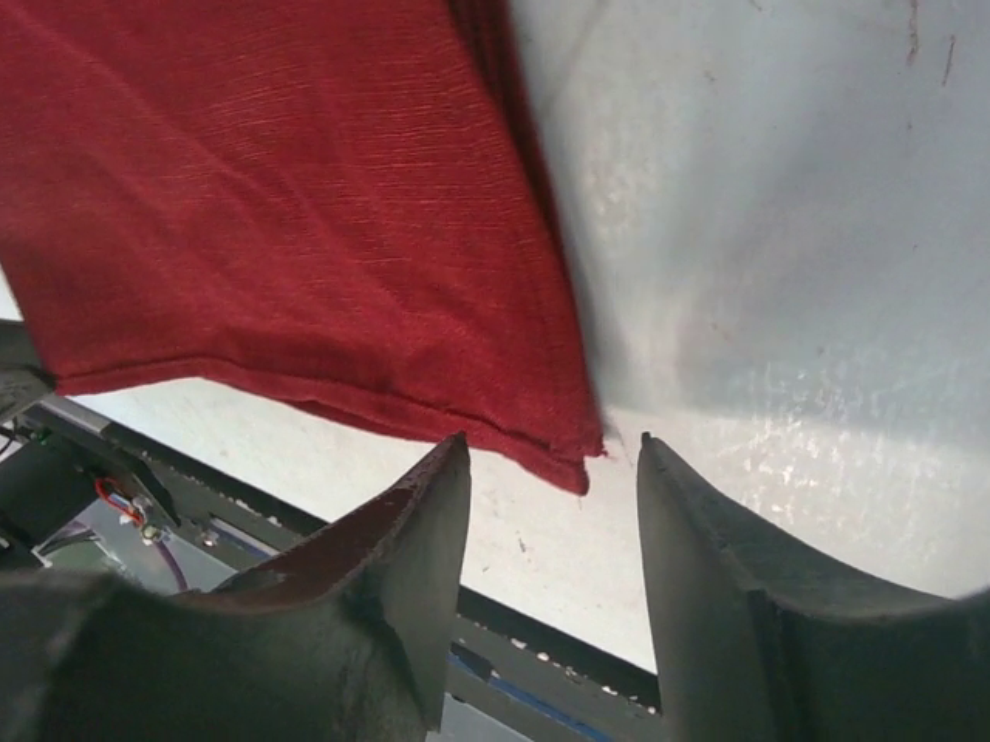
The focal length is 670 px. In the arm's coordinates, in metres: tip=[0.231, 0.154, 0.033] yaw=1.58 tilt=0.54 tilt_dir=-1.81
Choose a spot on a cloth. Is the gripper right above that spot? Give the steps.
Cloth: pixel (242, 176)
Where the gripper would land: (590, 396)
Gap right in the picture: about -0.104 m
Gap up in the picture: about 0.032 m
Picture right, in the arm's axes = (cos(yaw), sin(yaw)) = (cos(1.58), sin(1.58)) = (-0.009, 1.000)
Picture up, in the arm's axes = (-sin(yaw), cos(yaw)) = (-1.000, -0.009)
Move = gap right * picture right + gap up * picture up = -0.104 * (-0.009, 1.000) + 0.032 * (-1.000, -0.009) = (-0.031, -0.104) m
Target = tip + move = (0.231, 0.154) + (-0.031, -0.104) = (0.200, 0.050) m
Length of the move = sqrt((-0.031)^2 + (-0.104)^2) = 0.109 m
Lined up (within 0.02 m)? 0.109 >= 0.02, so no
